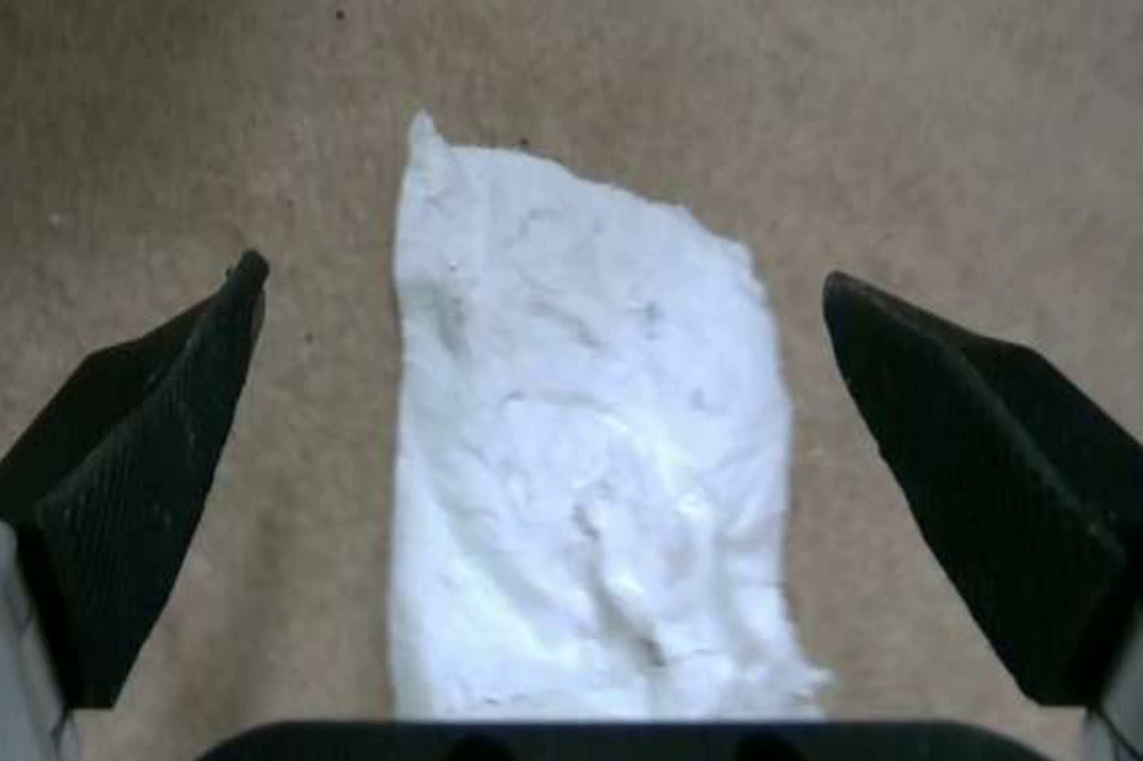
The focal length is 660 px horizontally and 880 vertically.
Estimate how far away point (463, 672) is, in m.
0.148
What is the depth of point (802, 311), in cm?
22.5
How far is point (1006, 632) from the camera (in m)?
0.082
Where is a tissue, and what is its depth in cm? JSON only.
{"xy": [584, 441], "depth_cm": 17.7}
